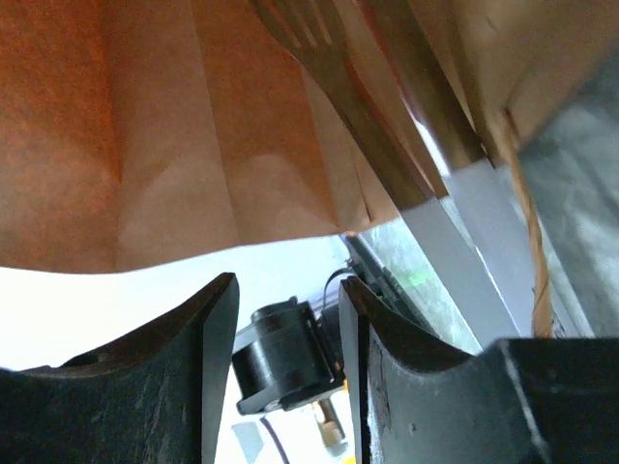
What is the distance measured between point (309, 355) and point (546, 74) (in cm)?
28.7

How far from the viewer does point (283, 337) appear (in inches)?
13.93

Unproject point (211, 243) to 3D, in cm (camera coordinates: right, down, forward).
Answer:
(-4.5, 0.5, 19.2)

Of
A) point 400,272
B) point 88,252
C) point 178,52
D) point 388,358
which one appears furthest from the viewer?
point 400,272

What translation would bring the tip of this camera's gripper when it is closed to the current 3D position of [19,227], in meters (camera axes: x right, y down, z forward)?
(-0.109, -0.020, 0.017)

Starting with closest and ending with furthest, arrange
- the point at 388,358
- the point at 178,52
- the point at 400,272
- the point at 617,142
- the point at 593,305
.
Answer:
the point at 388,358
the point at 617,142
the point at 593,305
the point at 178,52
the point at 400,272

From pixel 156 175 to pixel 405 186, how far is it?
0.115m

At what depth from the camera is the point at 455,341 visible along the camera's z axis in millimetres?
279

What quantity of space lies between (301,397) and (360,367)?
0.276 metres

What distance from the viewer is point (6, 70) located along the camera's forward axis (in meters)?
0.156

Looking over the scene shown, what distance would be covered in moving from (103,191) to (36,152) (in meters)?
0.032

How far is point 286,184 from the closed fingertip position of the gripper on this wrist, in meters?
0.072

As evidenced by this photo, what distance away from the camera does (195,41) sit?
208 millimetres

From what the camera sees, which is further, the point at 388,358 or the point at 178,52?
the point at 178,52

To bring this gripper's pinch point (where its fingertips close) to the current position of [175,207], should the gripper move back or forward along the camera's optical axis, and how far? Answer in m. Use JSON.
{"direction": "forward", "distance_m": 0.044}

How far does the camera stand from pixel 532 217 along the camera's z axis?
129 mm

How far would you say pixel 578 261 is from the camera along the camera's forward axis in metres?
0.131

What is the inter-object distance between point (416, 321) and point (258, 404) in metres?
0.146

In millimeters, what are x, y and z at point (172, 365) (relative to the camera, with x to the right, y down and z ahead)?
(-26, 25, 79)

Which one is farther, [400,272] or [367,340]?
[400,272]

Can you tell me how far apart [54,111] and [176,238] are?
0.238 feet

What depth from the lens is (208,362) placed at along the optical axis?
0.105 meters

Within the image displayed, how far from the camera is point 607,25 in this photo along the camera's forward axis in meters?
0.090

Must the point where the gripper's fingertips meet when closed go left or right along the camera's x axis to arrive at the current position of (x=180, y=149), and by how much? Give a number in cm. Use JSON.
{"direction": "left", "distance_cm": 5.4}

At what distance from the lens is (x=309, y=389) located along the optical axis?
13.52 inches

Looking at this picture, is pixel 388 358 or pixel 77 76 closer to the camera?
pixel 388 358

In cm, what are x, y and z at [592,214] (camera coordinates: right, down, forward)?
(7.9, -0.5, 11.7)
